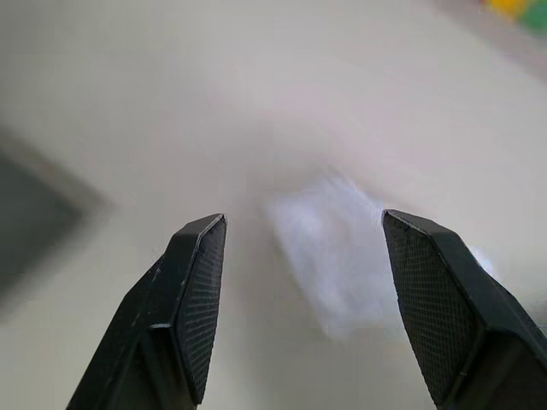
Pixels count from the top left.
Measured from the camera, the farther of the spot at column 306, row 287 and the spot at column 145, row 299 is the spot at column 306, row 287.
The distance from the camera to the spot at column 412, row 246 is 8.1 centimeters.
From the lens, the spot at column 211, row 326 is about 7.9 centimeters away.
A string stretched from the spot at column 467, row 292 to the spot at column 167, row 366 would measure 5.6 centimeters.
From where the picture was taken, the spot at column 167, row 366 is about 6.1 centimeters away.
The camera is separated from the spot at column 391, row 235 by 9.7 centimeters.
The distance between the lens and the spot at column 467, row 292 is 6.0 centimeters.
